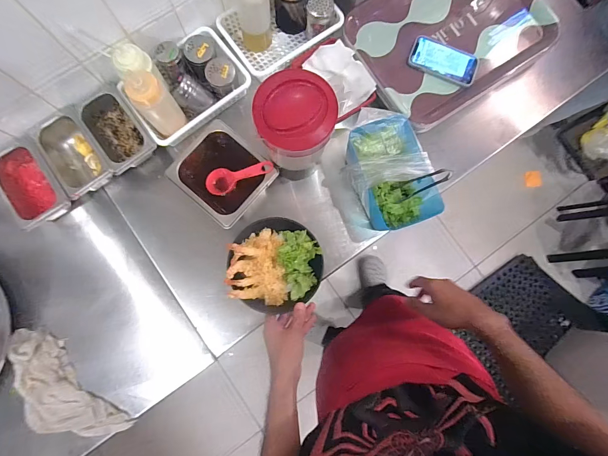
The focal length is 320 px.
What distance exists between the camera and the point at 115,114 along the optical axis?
72.5 cm

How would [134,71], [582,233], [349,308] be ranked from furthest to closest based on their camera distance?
[582,233], [349,308], [134,71]

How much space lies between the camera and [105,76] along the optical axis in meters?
0.656

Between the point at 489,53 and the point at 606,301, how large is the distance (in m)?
1.451

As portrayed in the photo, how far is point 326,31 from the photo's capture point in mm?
732

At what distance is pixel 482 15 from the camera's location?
29.92 inches

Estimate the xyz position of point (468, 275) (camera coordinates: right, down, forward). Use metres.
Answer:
(0.808, 0.233, 1.574)

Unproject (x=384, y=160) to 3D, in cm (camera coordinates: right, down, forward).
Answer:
(15.3, -12.9, 61.2)

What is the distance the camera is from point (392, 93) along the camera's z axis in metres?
0.704

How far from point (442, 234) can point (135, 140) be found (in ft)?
4.555

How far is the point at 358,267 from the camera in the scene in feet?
5.062

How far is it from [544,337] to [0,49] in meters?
2.100

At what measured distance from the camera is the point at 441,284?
0.545 meters

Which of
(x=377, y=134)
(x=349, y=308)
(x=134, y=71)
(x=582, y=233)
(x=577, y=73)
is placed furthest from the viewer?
(x=582, y=233)

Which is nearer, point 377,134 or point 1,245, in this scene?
point 377,134

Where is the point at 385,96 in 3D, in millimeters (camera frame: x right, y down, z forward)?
(181, -294, 713)

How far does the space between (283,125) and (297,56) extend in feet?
1.082

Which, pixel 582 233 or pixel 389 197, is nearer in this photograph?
pixel 389 197

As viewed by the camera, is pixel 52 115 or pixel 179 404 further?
pixel 179 404

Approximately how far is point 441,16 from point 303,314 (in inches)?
29.60

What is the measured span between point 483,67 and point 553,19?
0.677 feet

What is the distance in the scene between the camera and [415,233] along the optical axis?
1.632 meters

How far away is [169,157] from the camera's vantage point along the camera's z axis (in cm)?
76.6
